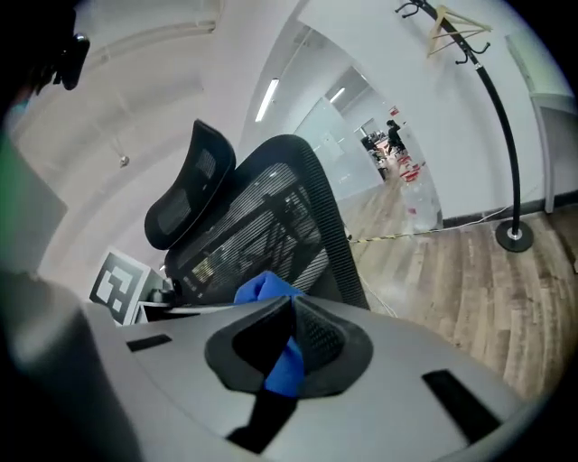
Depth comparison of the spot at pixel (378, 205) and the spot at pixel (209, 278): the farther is the spot at pixel (378, 205).
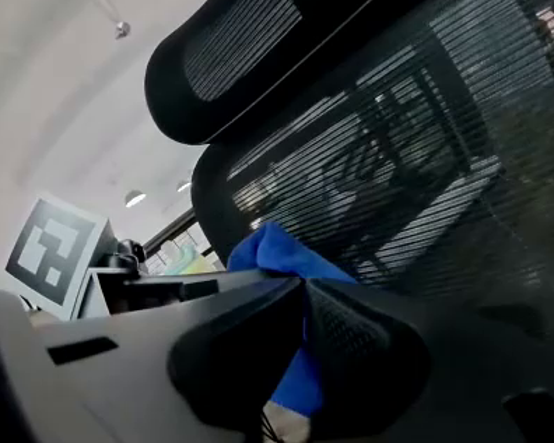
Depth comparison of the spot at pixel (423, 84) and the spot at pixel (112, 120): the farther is the spot at pixel (112, 120).
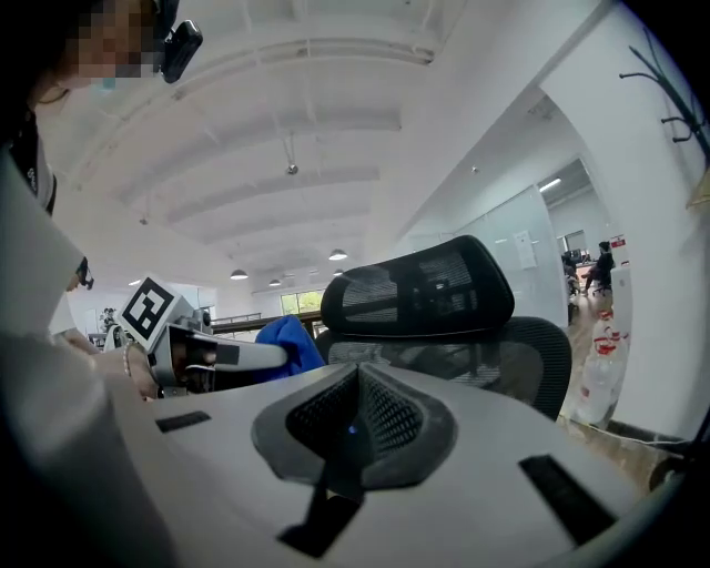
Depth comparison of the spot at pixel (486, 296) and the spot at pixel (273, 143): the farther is the spot at pixel (273, 143).
